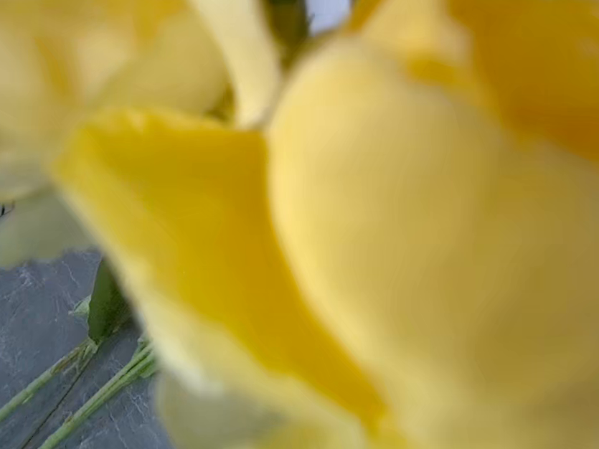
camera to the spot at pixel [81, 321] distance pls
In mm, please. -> Looks like 463mm.
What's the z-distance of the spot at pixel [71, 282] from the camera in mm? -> Its depth is about 491mm.
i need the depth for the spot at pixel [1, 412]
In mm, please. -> Maybe 427mm.
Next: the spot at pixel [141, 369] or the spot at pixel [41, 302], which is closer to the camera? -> Closer: the spot at pixel [141, 369]
